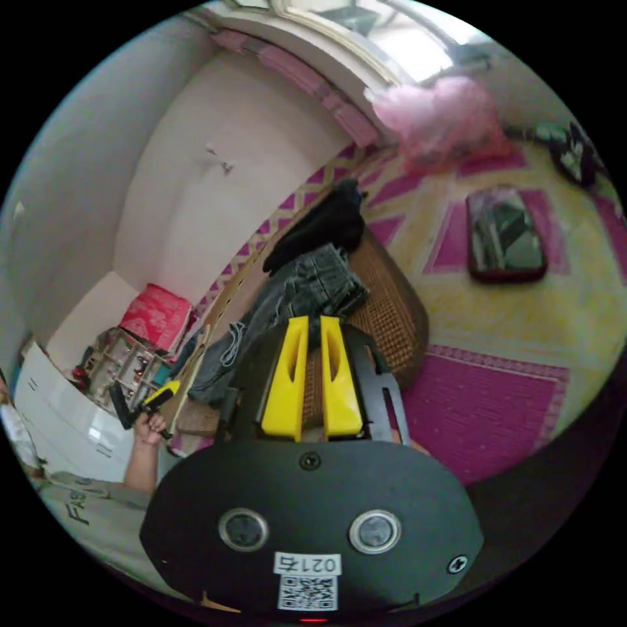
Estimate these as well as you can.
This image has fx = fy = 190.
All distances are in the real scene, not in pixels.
Q: Please estimate how far the point at <162, 267> lies from the point at <187, 302>.
A: Somewhere around 0.73 m.
Q: How far is the point at <211, 225> from where the picture was taken?
A: Roughly 1.93 m from the viewpoint.
Q: Please report the distance between the lens and the point at <251, 233>.
A: About 2.00 m.
Q: Tell me the distance between the camera and the point at <162, 267>.
A: I'd estimate 2.28 m.
Q: If you measured straight from the point at <247, 217> to the point at <251, 233> with a ruler, what would you get?
A: About 0.20 m.
